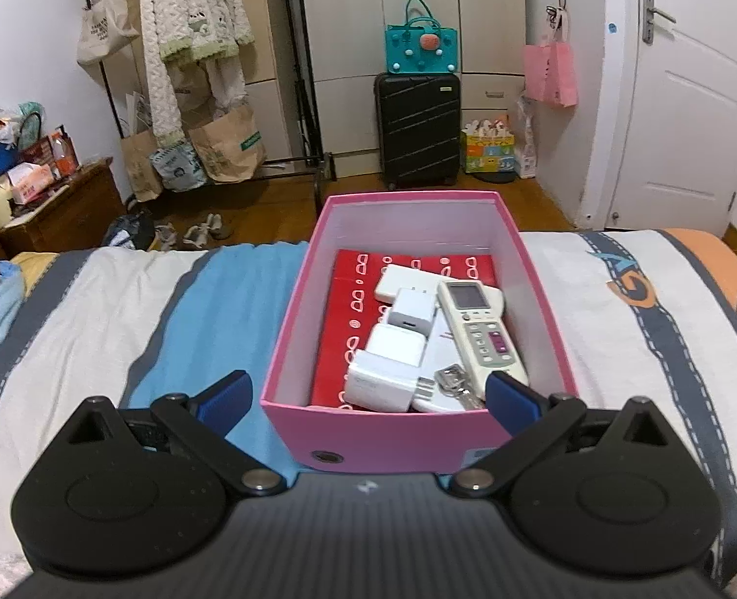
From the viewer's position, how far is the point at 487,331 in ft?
1.10

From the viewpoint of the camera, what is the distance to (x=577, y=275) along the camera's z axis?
43.7cm

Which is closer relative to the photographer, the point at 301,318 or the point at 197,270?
the point at 301,318

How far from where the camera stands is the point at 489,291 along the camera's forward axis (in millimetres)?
390

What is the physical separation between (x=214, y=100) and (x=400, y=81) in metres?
0.85

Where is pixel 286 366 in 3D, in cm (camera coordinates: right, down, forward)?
(-6.2, 5.1, 27.0)

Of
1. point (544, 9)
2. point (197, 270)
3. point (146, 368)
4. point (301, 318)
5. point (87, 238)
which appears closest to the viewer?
point (301, 318)

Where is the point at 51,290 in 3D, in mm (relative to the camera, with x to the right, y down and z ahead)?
(-648, -13, 533)

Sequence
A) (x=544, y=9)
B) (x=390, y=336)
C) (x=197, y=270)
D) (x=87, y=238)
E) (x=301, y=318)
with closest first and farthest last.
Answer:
1. (x=301, y=318)
2. (x=390, y=336)
3. (x=197, y=270)
4. (x=87, y=238)
5. (x=544, y=9)

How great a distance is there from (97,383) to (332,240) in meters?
0.37

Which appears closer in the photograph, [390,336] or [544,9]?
[390,336]

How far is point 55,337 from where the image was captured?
43.7 cm

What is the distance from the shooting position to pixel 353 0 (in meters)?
1.17

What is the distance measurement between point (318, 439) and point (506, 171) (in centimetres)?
176.4

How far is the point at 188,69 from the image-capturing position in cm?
128.4

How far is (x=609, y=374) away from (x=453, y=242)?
24.8 centimetres

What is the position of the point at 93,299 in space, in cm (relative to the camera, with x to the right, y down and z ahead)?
(-47.8, 0.3, 50.2)

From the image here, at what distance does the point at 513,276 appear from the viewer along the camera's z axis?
35.1 centimetres

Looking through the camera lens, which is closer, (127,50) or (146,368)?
(146,368)

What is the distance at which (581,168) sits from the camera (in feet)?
3.92

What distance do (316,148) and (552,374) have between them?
167.7 cm

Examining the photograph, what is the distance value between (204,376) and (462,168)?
1.69m

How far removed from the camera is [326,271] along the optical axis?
407 millimetres
